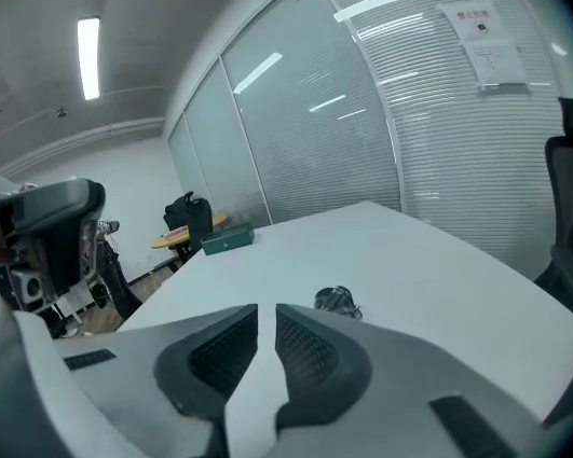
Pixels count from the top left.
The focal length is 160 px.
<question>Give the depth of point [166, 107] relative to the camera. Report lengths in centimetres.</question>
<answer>Approx. 176.9 cm.</answer>
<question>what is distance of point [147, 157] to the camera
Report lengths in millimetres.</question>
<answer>Approx. 2032 mm.</answer>
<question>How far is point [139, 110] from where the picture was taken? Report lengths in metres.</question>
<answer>Approx. 1.769 m.</answer>
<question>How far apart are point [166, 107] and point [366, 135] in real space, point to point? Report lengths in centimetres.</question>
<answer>Approx. 288.3 cm.</answer>
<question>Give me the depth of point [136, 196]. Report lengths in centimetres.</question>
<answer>Approx. 199.5 cm.</answer>
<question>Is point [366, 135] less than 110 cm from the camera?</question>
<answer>Yes.</answer>
